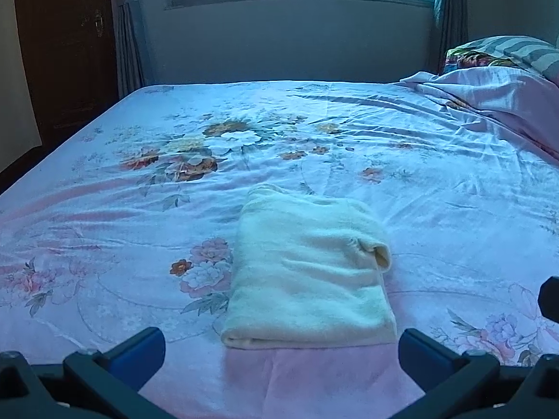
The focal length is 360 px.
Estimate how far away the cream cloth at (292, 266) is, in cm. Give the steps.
True span ≈ 19.4 cm
Edge pixels: (232, 266), (389, 266)
Span in the image = 389 - 232 = 157 px
Distance = focal length × true span / span in the image = 360 × 19.4 / 157 = 44.5 cm
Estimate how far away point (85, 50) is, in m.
1.90
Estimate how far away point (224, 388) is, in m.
0.33
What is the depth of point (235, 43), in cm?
189.3
